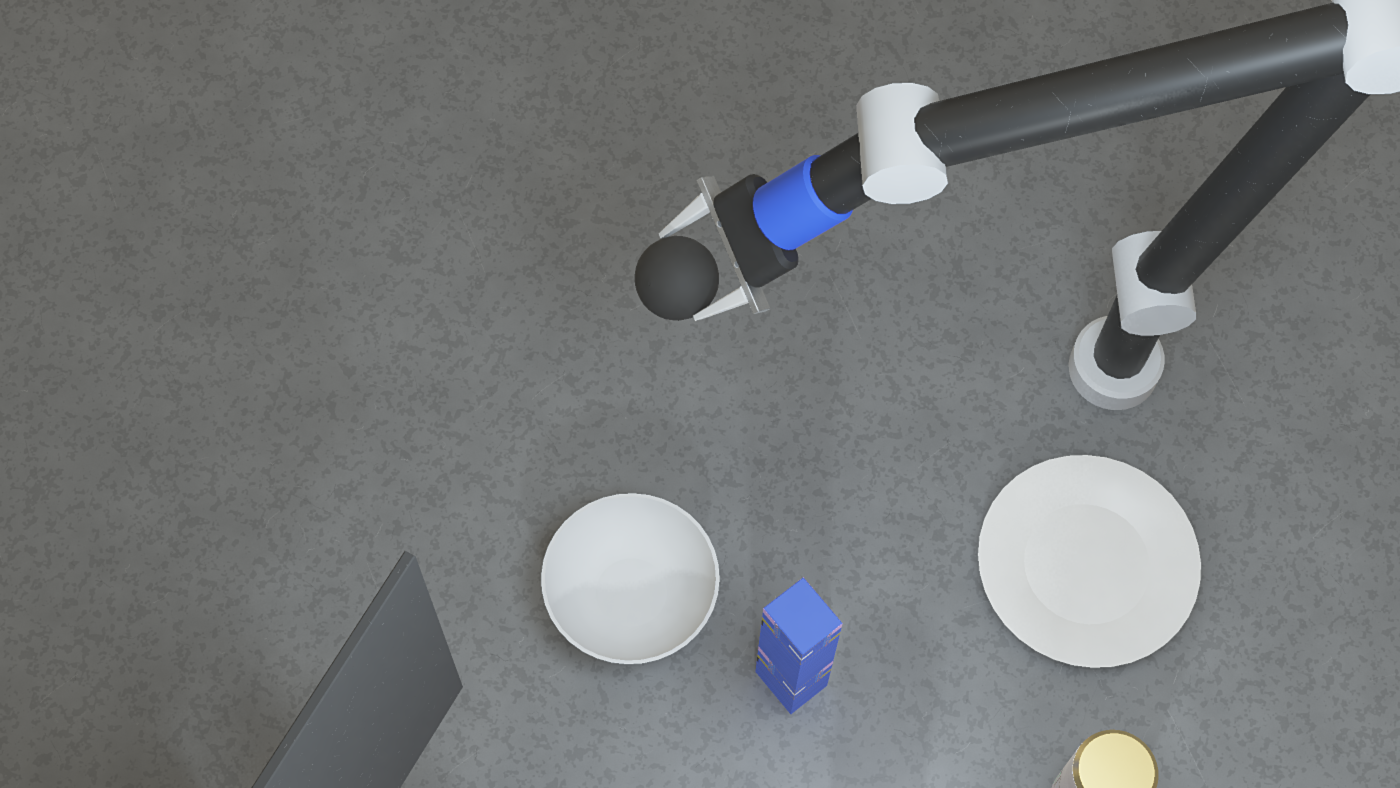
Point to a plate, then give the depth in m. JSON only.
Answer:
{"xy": [1089, 561], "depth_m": 1.862}

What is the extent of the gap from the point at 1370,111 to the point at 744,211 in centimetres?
71.8

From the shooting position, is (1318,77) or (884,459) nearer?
(1318,77)

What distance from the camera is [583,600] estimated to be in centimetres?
184.3

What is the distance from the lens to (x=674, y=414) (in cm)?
191.4

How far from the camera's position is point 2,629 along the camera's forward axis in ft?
6.022

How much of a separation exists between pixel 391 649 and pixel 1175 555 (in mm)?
738

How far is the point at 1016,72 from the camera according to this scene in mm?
2047

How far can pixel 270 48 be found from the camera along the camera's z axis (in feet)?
6.726

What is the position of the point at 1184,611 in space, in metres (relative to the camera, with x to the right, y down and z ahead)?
(0.407, 0.183, 1.834)

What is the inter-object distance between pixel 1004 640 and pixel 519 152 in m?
0.627

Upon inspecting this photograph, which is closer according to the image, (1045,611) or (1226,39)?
(1226,39)

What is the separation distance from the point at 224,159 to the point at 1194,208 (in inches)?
35.07

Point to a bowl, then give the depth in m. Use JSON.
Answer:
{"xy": [630, 578], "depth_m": 1.853}

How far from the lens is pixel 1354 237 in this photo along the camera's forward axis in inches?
78.15

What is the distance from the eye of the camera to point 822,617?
1651 millimetres

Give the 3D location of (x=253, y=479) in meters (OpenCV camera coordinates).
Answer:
(-0.386, 0.074, 1.888)

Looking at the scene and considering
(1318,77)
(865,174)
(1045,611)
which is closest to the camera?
(1318,77)

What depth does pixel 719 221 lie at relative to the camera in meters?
1.669
